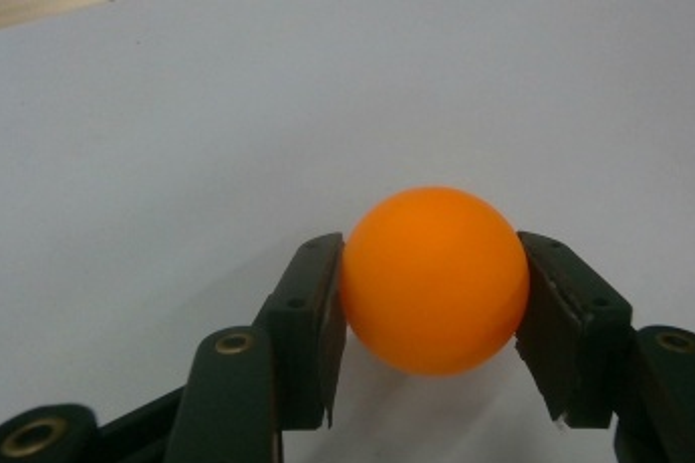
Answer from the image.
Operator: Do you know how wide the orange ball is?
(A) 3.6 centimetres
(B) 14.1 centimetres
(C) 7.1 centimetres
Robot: (A) 3.6 centimetres
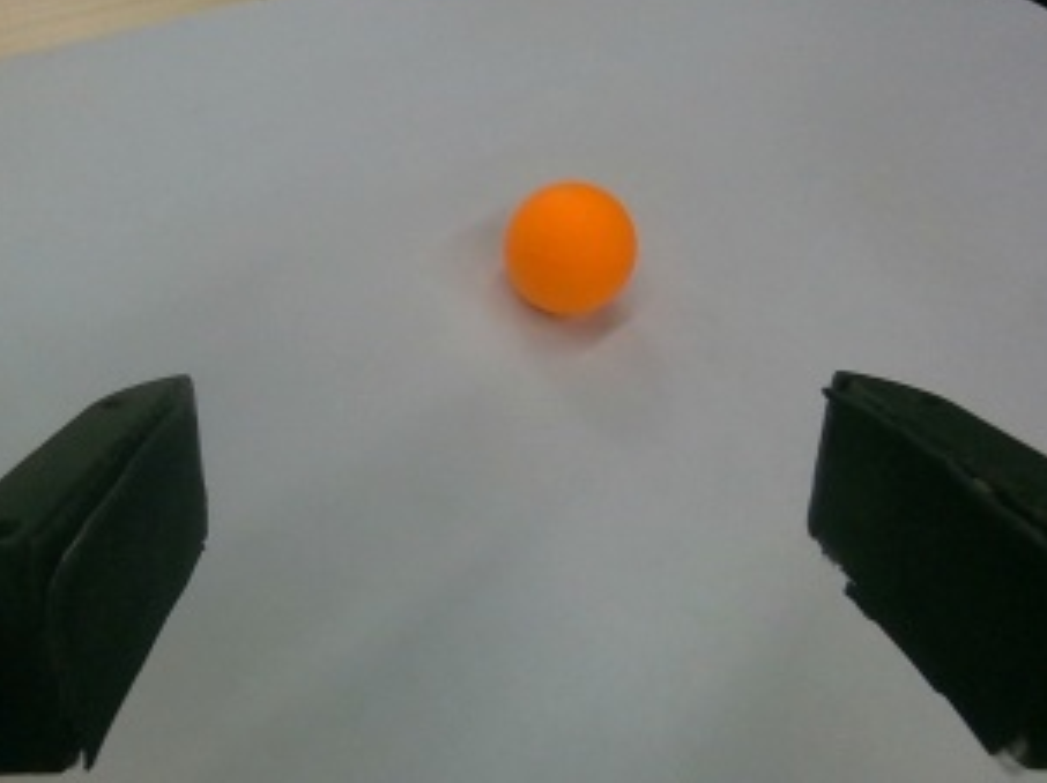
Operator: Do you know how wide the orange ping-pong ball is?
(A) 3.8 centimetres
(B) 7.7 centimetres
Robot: (A) 3.8 centimetres
